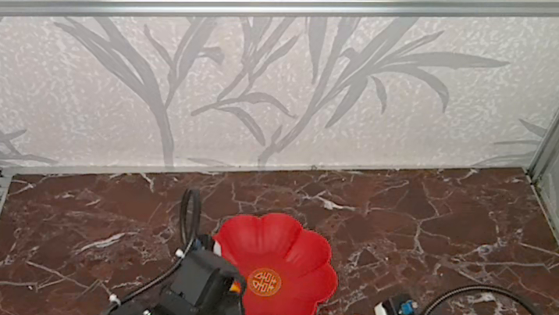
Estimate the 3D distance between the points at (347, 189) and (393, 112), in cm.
18.2
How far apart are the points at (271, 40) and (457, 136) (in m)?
0.47
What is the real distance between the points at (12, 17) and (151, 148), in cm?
37.1
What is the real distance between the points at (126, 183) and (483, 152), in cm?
78.3
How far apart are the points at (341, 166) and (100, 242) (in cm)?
54.6
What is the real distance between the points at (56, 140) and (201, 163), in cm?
30.9
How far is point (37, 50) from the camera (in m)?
1.05
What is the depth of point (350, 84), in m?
1.13
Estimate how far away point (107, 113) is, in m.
1.17
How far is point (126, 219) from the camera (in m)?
1.16
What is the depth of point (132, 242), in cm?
112.1
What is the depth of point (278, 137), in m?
1.22
